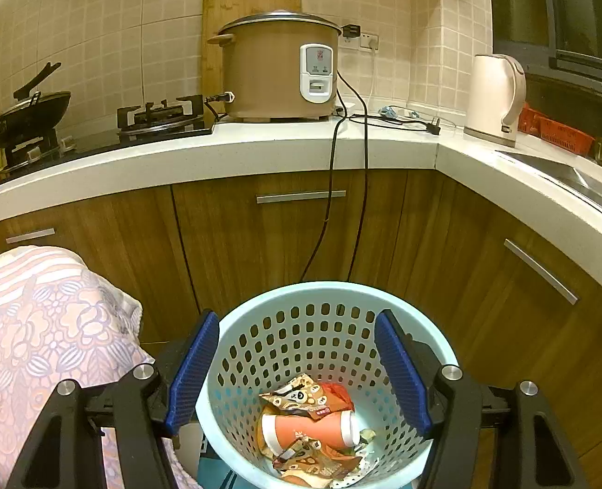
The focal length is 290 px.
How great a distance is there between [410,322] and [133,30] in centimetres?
108.4

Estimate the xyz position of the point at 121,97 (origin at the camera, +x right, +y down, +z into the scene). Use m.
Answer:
(-0.599, -0.492, 0.725)

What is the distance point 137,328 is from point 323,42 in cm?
59.8

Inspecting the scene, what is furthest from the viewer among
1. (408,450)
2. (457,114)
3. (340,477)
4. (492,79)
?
(457,114)

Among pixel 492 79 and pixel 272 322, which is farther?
pixel 492 79

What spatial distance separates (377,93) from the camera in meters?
0.94

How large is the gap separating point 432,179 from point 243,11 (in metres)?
0.77

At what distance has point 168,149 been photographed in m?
0.35

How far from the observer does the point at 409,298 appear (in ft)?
2.06

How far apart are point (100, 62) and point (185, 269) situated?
82.0 cm

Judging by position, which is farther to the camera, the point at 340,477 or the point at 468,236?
the point at 468,236

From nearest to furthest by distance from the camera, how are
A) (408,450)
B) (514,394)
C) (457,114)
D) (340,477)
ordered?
(514,394), (408,450), (340,477), (457,114)

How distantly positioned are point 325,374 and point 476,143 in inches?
21.49

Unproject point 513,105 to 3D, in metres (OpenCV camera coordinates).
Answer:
(0.503, -0.330, 0.476)

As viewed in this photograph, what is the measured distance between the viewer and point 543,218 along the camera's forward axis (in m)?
0.26

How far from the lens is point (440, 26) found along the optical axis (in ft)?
2.17

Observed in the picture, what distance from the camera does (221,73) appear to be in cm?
73.6

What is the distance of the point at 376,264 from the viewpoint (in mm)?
568

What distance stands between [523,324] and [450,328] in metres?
0.18

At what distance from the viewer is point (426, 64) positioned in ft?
2.63

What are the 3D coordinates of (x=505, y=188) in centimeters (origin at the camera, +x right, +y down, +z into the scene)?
(27.6, -7.6, 31.1)

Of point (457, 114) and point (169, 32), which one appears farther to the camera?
point (457, 114)

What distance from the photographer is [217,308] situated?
527 mm
